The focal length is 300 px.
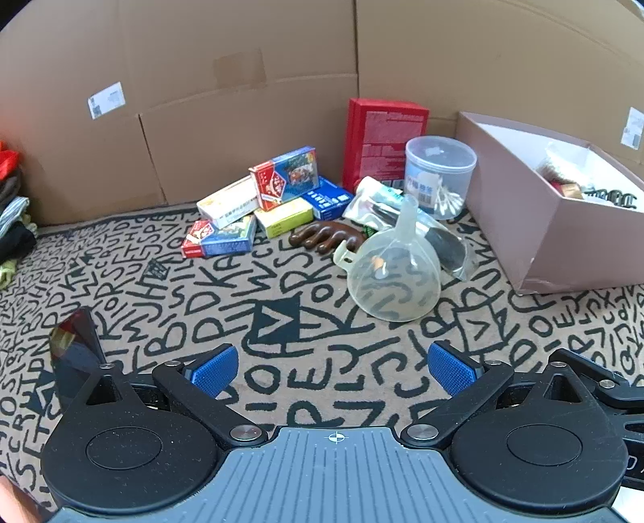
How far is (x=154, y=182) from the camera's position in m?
0.438

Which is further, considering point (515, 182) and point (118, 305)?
point (118, 305)

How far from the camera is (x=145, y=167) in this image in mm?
416

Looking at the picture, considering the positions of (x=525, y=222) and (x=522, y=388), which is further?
(x=525, y=222)

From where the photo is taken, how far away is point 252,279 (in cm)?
31.6

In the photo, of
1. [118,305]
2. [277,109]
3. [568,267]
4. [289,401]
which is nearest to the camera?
[289,401]

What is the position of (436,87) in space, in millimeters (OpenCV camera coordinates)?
(150, -269, 359)

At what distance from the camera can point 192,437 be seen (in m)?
0.055

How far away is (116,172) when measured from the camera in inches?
16.26

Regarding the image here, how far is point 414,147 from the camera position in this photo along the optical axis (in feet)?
1.204

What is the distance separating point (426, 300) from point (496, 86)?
362 mm

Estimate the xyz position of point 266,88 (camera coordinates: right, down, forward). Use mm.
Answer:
(-96, -261, 360)

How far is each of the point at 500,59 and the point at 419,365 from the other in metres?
0.442

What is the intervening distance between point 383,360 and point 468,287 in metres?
0.126

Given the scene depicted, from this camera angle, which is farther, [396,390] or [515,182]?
[515,182]

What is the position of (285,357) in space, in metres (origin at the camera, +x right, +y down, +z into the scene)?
(-0.039, 0.069, 0.238)

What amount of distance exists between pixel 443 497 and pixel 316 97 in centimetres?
44.6

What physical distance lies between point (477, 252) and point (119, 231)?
0.548 m

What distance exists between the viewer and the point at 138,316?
0.278 metres

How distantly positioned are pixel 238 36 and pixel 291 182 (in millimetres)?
232

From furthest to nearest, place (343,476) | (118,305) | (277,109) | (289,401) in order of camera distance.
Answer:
(277,109) → (118,305) → (289,401) → (343,476)

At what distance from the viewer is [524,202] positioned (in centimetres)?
24.6

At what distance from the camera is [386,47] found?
0.323 metres
